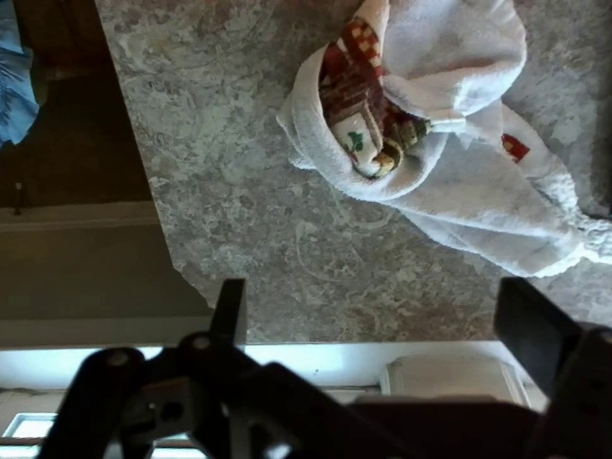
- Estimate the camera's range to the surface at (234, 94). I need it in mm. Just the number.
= 400
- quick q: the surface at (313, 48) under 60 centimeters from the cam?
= Yes.
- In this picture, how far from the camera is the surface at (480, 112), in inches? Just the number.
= 14.2
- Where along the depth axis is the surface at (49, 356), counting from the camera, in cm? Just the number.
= 66.7
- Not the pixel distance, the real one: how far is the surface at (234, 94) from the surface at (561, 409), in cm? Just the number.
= 36.4
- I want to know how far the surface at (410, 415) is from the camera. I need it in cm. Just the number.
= 9.2
